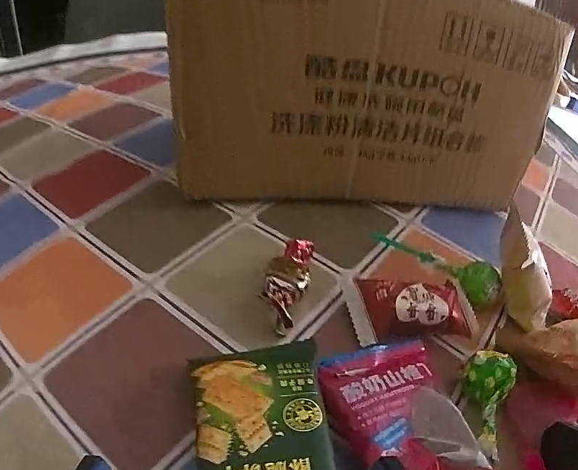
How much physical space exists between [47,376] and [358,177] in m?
0.203

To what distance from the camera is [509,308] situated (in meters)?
0.217

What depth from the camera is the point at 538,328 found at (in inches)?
8.24

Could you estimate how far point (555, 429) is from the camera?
12.3 cm

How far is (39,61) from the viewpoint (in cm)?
57.3

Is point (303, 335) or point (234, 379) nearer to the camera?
point (234, 379)

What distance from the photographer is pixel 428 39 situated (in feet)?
0.702

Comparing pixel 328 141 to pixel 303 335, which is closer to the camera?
pixel 303 335

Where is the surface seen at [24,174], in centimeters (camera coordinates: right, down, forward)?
(-19.8, -5.8, 29.6)

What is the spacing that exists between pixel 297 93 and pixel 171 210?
0.103m

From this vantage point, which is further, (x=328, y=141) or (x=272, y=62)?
(x=328, y=141)

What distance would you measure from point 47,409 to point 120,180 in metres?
0.176

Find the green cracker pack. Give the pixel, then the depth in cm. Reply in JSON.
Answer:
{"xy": [263, 459], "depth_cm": 12.9}

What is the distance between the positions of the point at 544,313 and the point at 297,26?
0.193 meters

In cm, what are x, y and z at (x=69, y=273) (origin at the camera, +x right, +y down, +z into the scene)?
(-11.6, 1.6, 21.6)

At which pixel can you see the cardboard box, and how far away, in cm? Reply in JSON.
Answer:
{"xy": [352, 88], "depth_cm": 23.0}

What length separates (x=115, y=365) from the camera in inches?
6.84

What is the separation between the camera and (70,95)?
1.409ft

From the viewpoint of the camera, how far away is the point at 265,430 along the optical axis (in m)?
0.138
